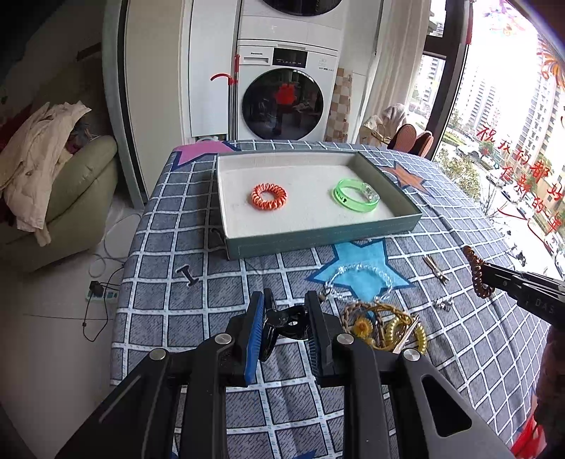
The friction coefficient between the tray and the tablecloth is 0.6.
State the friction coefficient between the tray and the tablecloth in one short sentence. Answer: The friction coefficient between the tray and the tablecloth is 0.6.
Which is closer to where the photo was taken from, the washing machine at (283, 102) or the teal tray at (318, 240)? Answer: the teal tray
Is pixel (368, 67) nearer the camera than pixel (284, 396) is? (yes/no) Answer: no
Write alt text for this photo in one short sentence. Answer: Robot grippers reach over a table with a checked cloth, a shallow tray and a small pile of bands and trinkets.
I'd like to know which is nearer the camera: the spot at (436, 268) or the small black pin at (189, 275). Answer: the small black pin
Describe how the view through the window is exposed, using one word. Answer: Overexposed
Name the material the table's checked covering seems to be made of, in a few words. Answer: Woven fabric
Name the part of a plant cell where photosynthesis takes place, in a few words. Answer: The chloroplast
